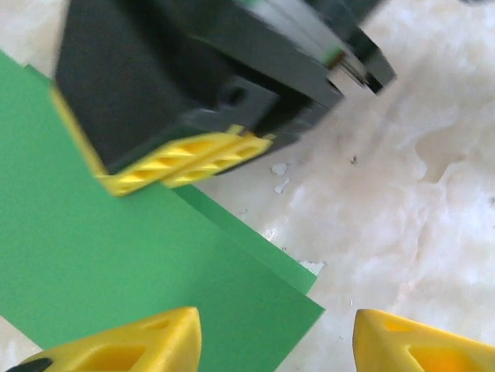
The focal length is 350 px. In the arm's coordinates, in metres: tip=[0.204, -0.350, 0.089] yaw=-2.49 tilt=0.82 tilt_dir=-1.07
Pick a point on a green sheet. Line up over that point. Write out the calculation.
Green sheet: at (94, 261)
Where the gripper would land: (265, 325)
Offset right in the picture ≈ -0.064 m
Offset up in the picture ≈ 0.022 m
Picture right, in the arm's axes = (cos(yaw), sin(yaw)) = (cos(-2.49), sin(-2.49)) = (-0.795, -0.606)
Picture up, in the arm's axes = (-sin(yaw), cos(yaw)) = (0.606, -0.795)
Move = offset right × picture right + offset up × picture up = -0.064 × (-0.795, -0.606) + 0.022 × (0.606, -0.795) = (0.064, 0.021) m
Target = tip + move = (0.204, -0.350) + (0.064, 0.021) = (0.268, -0.329) m
Distance to move = √(0.064² + 0.021²) = 0.067 m
Already lined up (within 0.02 m)? 0.067 ≥ 0.02, so no
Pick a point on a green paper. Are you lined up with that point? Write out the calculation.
Green paper: at (283, 266)
Where the gripper would land: (265, 325)
Offset right in the picture ≈ 0.015 m
Offset up in the picture ≈ 0.028 m
Picture right, in the arm's axes = (cos(yaw), sin(yaw)) = (cos(-2.49), sin(-2.49)) = (-0.795, -0.606)
Picture up, in the arm's axes = (-sin(yaw), cos(yaw)) = (0.606, -0.795)
Move = offset right × picture right + offset up × picture up = 0.015 × (-0.795, -0.606) + 0.028 × (0.606, -0.795) = (0.005, -0.031) m
Target = tip + move = (0.204, -0.350) + (0.005, -0.031) = (0.209, -0.381) m
Distance to move = √(0.005² + (-0.031)²) = 0.031 m
Lined up (within 0.02 m)? 0.031 ≥ 0.02, so no
